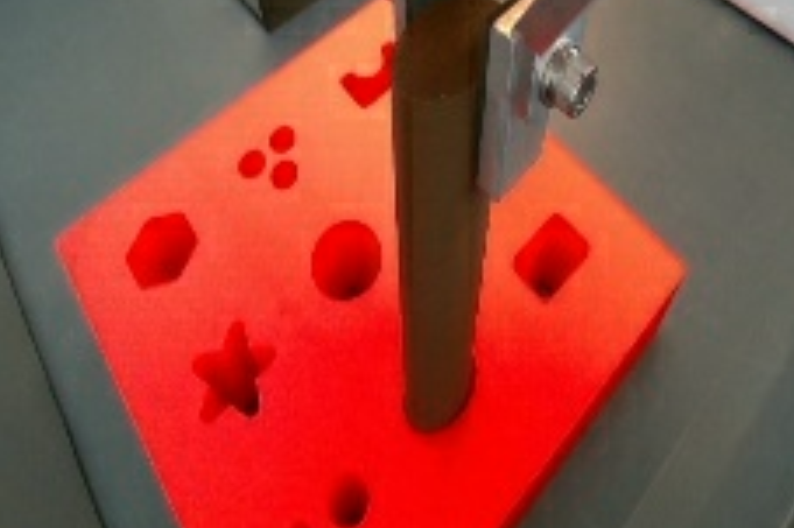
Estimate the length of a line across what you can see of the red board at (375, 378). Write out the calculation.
Physical size ≈ 23.2 cm
Edge pixels: (158, 161), (517, 520)
Size in pixels = √((517 − 158)² + (520 − 161)²) = 508 px
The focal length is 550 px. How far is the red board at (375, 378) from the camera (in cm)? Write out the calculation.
Depth = focal length × physical size / size in pixels = 550 × 23.2 / 508 = 25.1 cm
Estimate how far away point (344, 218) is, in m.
0.282
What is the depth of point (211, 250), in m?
0.274
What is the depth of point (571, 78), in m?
0.106
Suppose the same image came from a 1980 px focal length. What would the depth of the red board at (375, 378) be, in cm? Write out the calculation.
Depth = focal length × physical size / size in pixels = 1980 × 23.2 / 508 = 90.4 cm
